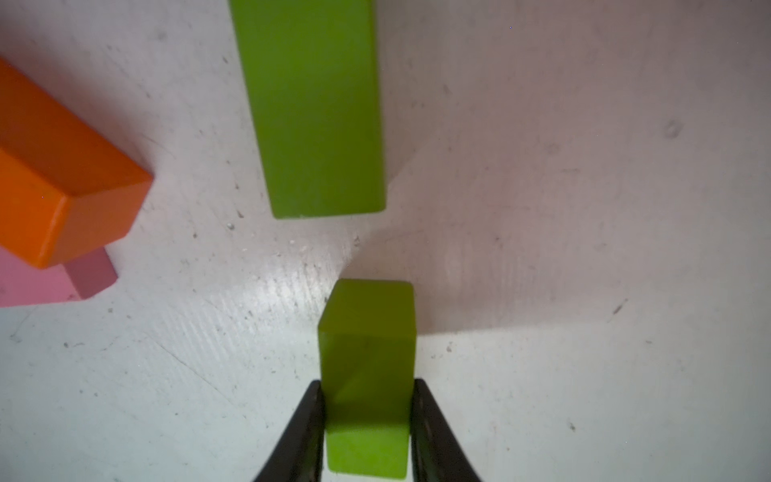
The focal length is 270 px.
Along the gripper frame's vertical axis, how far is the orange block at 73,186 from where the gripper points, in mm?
Up: 67mm.
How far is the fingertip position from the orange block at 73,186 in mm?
108mm.
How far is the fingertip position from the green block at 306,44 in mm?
98mm.
